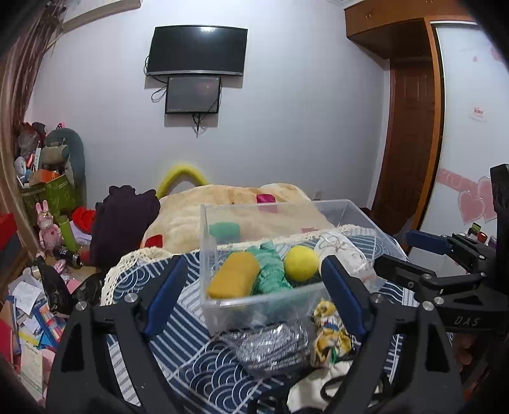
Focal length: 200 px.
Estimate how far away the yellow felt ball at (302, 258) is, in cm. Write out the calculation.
Actual size ≈ 4.9 cm
Opposite edges: (295, 281), (307, 246)
Size in the image = √((307 − 295)² + (281 − 246)²) = 37 px
Distance from the camera = focal length × actual size ÷ size in the image = 200 × 4.9 ÷ 37 = 26.5 cm
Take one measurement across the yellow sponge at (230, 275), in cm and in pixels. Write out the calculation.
Actual size ≈ 4.0 cm
Opposite edges: (218, 269), (253, 287)
Size in the image = √((253 − 218)² + (287 − 269)²) = 39 px
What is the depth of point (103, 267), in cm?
53.3
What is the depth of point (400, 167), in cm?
168.9
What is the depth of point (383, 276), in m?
0.121
